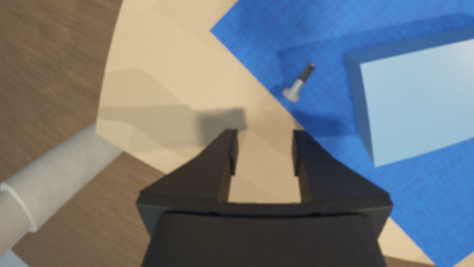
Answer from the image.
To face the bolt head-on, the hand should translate two centimetres right and two centimetres up.
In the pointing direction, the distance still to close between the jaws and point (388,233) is one centimetre.
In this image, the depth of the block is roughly twelve centimetres.
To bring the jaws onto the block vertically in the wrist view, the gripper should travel four centimetres up.
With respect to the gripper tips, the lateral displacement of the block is nine centimetres right.
